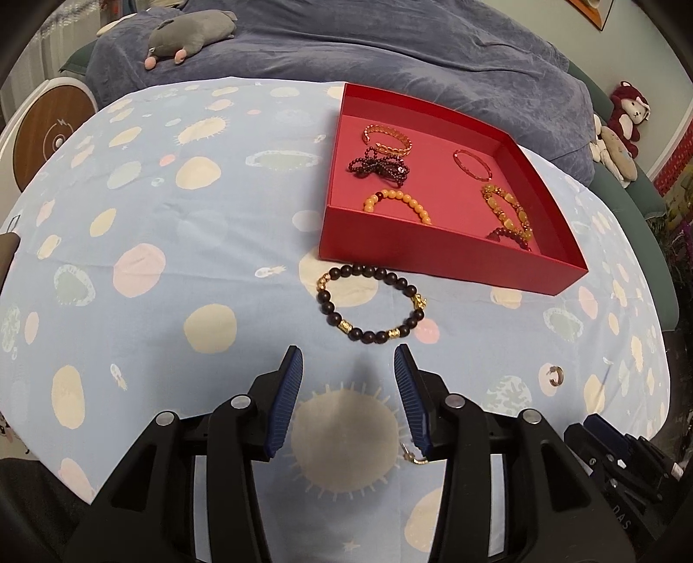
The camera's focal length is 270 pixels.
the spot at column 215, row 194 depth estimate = 20 cm
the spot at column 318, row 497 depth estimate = 11 cm
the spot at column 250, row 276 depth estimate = 17 cm
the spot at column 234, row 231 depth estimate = 18 cm
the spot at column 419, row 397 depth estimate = 8 cm
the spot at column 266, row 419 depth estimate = 7 cm
